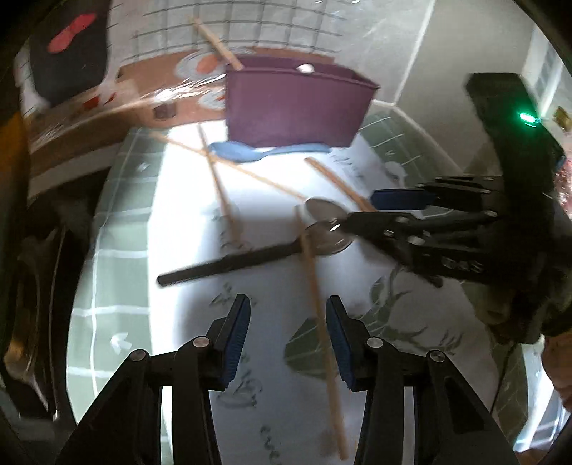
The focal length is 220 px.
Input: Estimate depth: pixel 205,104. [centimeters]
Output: 24.5 centimeters
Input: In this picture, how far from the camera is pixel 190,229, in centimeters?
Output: 17.0 centimeters
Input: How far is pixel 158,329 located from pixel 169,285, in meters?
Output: 0.034 meters
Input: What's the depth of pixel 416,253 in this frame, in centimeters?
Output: 9.8 centimeters
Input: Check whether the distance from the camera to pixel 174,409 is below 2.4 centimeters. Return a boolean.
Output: false
